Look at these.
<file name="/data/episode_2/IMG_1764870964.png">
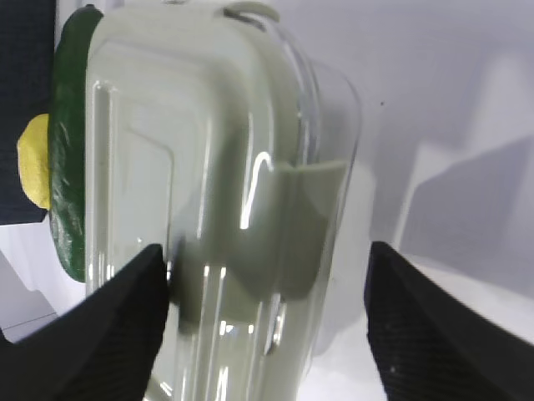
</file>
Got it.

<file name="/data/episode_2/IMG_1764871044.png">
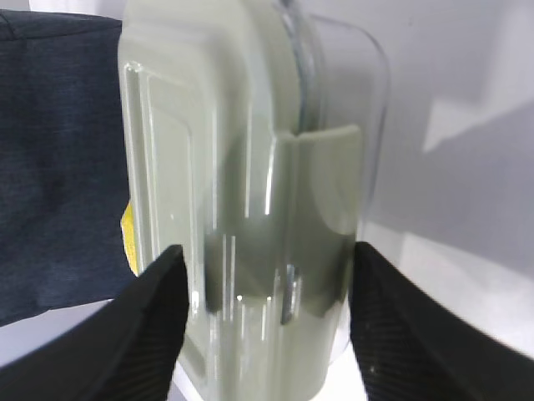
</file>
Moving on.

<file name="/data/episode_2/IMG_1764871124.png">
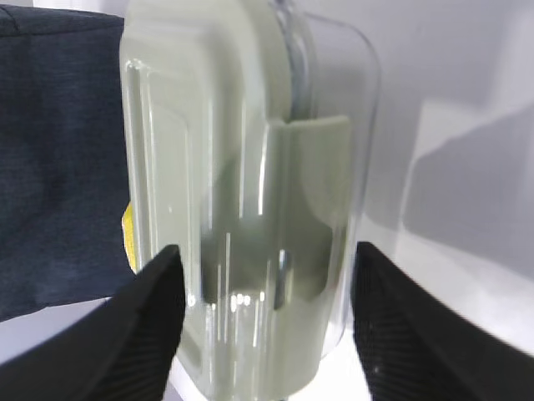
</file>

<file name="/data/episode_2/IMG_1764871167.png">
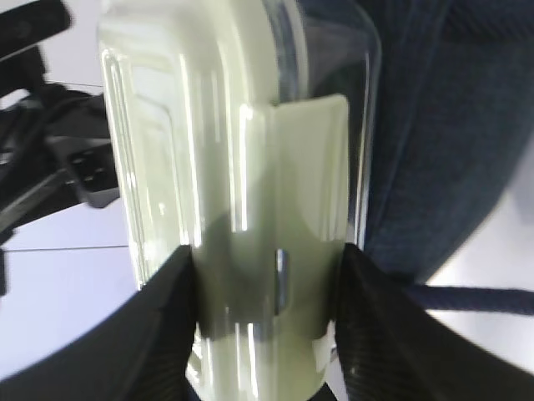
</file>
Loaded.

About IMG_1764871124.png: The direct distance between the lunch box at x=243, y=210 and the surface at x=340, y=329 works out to 10 cm.
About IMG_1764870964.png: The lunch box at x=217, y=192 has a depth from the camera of 9 cm.
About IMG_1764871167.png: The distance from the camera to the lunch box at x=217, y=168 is 9 cm.
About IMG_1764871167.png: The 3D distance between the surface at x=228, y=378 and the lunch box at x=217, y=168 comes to 6 cm.
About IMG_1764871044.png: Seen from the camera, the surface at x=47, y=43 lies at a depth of 29 cm.
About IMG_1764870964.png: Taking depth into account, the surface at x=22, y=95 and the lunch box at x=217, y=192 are 31 cm apart.
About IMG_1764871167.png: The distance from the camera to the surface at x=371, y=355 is 8 cm.
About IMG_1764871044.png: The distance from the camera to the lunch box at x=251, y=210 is 10 cm.
